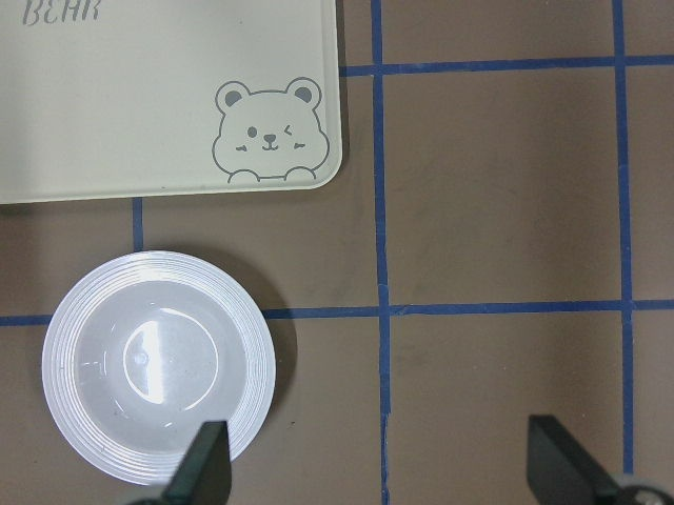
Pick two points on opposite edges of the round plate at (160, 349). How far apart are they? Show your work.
Actual span ~ 22.0 cm
Edge pixels: (49, 403), (266, 325)
Span in pixels = sqrt((266 - 49)**2 + (403 - 325)**2) = 231 px
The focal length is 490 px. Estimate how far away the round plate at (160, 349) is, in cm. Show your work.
Depth = focal length * actual span / span in pixels = 490 * 22.0 / 231 = 46.7 cm
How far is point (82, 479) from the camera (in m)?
0.498
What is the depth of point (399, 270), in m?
0.483
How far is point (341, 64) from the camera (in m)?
0.481
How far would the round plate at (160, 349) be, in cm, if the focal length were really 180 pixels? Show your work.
Depth = focal length * actual span / span in pixels = 180 * 22.0 / 231 = 17.1 cm
